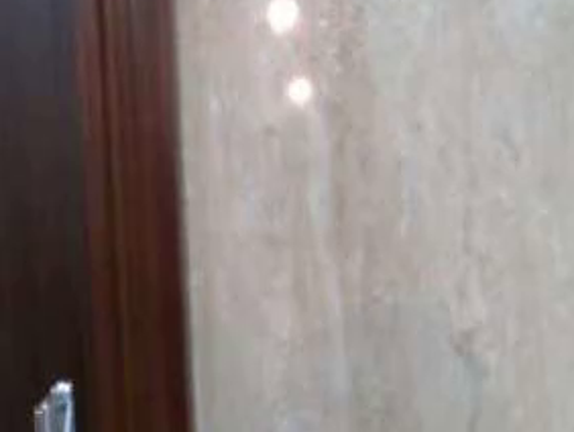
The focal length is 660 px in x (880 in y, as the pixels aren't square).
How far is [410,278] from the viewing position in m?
0.381

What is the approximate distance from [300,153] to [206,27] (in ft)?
0.258

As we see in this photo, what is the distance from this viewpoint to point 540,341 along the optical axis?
1.228ft

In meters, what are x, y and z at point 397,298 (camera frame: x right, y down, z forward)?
(0.062, 0.036, 0.381)

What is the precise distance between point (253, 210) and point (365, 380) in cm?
9.7

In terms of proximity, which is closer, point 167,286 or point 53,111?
point 167,286

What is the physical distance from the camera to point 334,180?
1.274 feet

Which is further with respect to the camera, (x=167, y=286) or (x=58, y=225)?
(x=58, y=225)

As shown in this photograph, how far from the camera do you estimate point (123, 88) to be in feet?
1.251

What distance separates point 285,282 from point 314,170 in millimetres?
51

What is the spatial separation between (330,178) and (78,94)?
15.2cm

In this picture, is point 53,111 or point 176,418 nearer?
point 176,418

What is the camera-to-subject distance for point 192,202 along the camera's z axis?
1.287 ft

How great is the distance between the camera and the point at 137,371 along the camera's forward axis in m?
0.365

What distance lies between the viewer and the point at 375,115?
1.278 ft

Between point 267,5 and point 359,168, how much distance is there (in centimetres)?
8.8

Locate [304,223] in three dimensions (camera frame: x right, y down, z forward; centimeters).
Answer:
(0.9, 0.4, 38.8)

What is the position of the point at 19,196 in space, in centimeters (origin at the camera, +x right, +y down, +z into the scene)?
(-20.6, -1.2, 49.9)

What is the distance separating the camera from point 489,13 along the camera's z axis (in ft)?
1.278

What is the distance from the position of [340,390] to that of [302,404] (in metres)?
0.023

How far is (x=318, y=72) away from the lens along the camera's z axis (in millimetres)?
394
